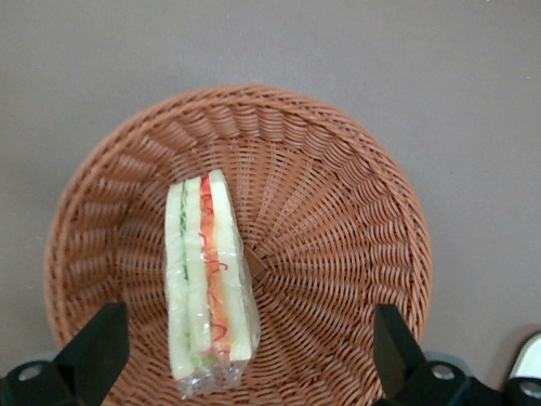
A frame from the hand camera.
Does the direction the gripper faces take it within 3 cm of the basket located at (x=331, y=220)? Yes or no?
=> no
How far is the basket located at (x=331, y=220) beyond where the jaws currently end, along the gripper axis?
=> 19.5 cm
